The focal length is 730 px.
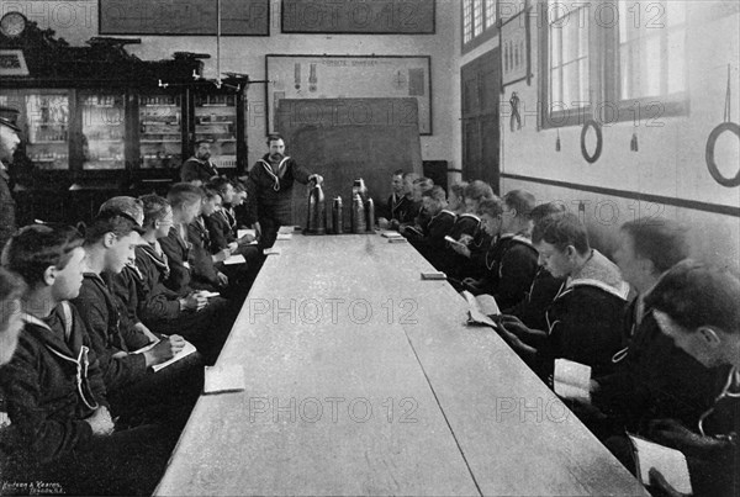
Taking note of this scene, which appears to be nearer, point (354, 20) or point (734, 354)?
point (734, 354)

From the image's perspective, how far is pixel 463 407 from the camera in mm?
1491

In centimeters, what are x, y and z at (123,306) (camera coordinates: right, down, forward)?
(-91, 22, 272)

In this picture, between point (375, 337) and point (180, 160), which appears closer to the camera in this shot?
point (375, 337)

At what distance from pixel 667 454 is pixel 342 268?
2.15m

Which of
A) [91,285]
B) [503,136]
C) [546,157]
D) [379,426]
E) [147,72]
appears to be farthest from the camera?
[147,72]

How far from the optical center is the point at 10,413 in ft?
5.22

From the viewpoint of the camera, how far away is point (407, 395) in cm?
158

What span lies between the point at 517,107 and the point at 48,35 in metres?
5.03

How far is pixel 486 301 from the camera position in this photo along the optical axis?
2.80m

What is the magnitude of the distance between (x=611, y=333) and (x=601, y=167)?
217cm

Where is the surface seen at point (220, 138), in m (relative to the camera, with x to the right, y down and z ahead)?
(-1.69, -1.24, 8.25)

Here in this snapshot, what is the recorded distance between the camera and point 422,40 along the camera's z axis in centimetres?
877

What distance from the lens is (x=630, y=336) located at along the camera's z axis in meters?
2.15

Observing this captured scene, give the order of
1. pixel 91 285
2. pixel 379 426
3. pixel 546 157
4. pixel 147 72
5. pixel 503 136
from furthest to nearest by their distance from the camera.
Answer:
pixel 147 72, pixel 503 136, pixel 546 157, pixel 91 285, pixel 379 426

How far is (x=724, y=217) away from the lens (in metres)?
2.87

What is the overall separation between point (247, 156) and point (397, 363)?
690cm

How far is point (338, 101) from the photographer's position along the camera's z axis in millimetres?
7422

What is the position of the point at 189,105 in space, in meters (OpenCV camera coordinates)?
(-1.99, -1.57, 8.05)

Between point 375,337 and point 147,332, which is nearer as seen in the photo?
point 375,337

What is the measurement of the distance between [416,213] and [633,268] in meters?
4.11

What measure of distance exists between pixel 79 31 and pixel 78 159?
156cm

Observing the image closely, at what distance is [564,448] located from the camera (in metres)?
1.29
